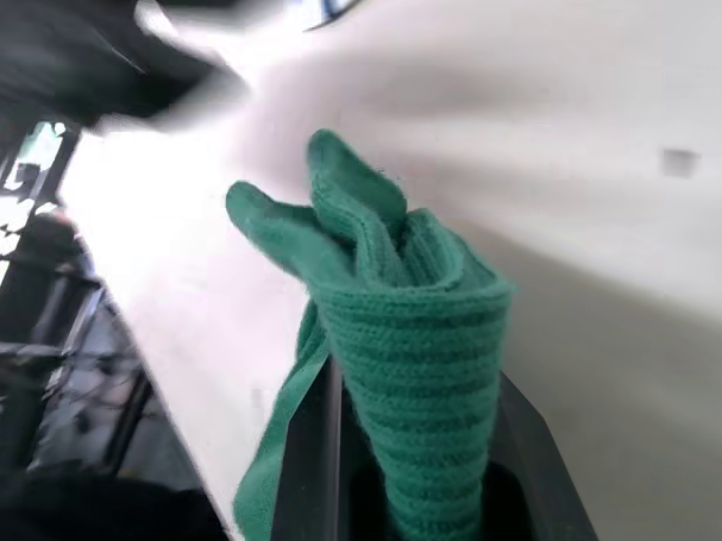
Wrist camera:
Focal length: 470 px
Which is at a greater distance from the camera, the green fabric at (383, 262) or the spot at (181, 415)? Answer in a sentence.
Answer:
Checking the green fabric at (383, 262) against the spot at (181, 415), the farther from the camera turns out to be the spot at (181, 415).
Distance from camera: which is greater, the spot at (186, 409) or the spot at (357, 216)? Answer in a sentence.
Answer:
In terms of distance to the camera, between the spot at (186, 409) and the spot at (357, 216) the larger belongs to the spot at (186, 409).
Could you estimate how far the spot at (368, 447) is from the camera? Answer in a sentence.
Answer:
The camera is separated from the spot at (368, 447) by 61mm.
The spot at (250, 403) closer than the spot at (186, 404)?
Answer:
Yes
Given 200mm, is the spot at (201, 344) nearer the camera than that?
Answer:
No
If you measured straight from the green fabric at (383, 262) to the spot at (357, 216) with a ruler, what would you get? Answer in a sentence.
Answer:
The 3D distance between the green fabric at (383, 262) and the spot at (357, 216) comes to 13mm.
